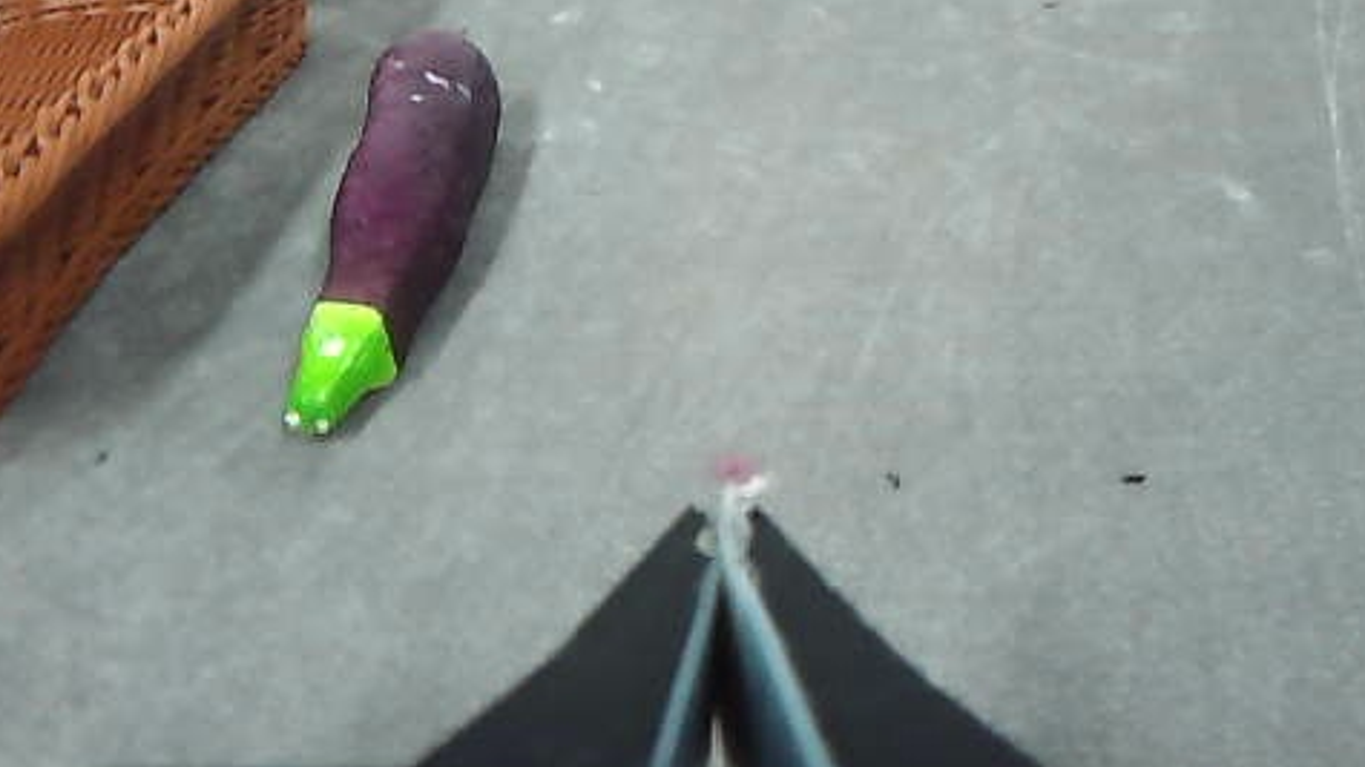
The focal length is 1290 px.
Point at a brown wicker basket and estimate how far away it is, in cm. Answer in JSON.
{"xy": [35, 44], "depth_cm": 50.6}
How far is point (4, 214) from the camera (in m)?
0.302
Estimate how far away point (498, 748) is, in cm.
8.3
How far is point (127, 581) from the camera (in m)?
0.287
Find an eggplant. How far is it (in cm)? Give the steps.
Location: (412, 185)
Edges: (332, 219), (459, 257)
Size in pixels = √((459 − 332)² + (257 − 219)²) = 133 px
Real size ≈ 3.5 cm
Depth = focal length × real size / size in pixels = 1290 × 3.5 / 133 = 33.9 cm
